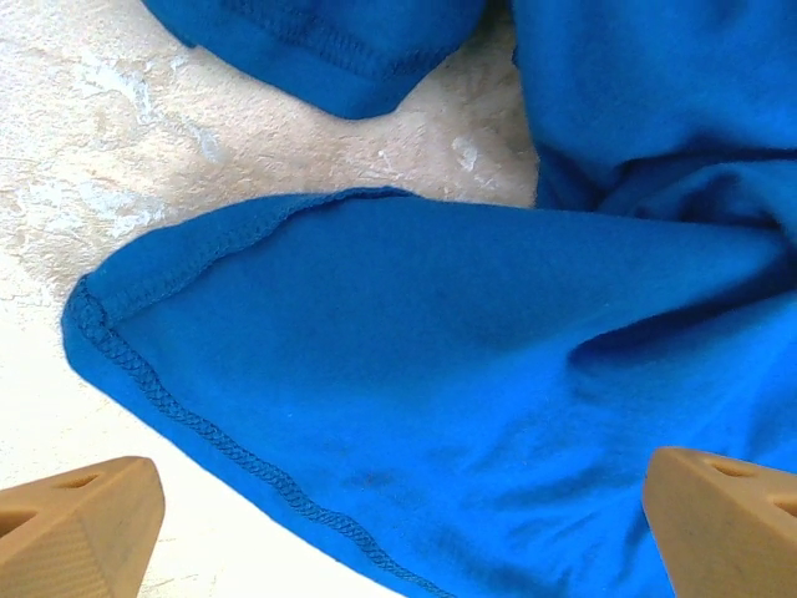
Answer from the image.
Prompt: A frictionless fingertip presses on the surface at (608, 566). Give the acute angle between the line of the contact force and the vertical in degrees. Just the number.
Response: 1

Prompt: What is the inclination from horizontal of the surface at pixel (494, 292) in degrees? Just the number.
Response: 22

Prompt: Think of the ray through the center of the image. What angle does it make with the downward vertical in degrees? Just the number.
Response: 19

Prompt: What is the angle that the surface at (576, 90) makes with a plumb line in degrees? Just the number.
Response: 55

